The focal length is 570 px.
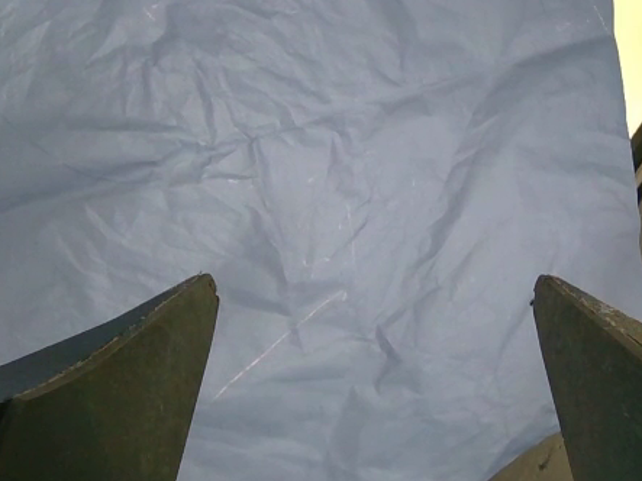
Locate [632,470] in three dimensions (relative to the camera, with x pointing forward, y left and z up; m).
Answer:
(0.089, -0.051, -0.038)

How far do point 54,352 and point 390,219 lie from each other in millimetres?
262

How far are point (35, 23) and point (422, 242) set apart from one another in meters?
0.234

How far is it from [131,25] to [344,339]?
20.6 cm

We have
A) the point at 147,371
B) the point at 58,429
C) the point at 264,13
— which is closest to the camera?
the point at 58,429

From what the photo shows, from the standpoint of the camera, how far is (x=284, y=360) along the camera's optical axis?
0.335 metres

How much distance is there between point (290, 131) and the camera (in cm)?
31.8

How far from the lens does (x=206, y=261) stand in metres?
0.313

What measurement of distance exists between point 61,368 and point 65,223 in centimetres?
21.6

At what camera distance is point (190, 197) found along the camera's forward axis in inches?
12.02

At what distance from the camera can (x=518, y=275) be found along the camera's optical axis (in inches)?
14.83

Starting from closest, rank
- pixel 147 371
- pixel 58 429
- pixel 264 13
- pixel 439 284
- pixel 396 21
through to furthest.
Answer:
pixel 58 429 < pixel 147 371 < pixel 264 13 < pixel 396 21 < pixel 439 284

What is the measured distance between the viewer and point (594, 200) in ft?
1.272

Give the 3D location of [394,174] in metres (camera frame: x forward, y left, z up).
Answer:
(0.342, -0.045, 0.040)

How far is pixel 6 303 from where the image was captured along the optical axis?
285mm

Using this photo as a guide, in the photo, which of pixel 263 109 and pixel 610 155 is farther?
pixel 610 155

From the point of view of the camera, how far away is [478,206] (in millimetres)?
360

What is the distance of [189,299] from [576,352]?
0.086 m

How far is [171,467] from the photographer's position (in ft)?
0.404

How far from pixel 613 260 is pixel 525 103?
0.140m

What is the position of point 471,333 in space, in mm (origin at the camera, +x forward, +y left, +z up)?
(370, -100, -62)

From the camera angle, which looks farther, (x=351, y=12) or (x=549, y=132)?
(x=549, y=132)
